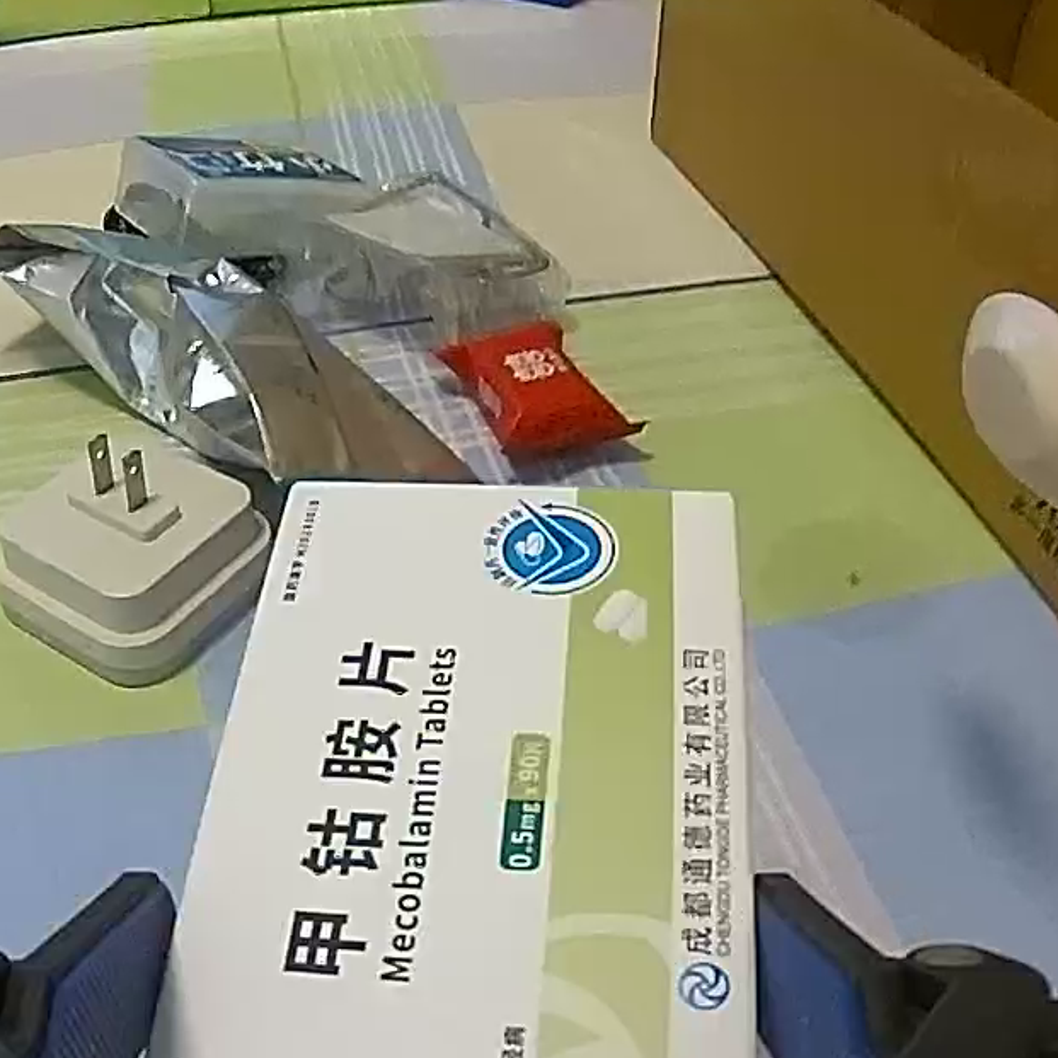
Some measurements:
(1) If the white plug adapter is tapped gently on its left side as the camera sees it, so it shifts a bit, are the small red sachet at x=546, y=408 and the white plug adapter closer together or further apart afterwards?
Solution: Closer together.
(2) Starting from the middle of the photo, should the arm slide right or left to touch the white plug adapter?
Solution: Left.
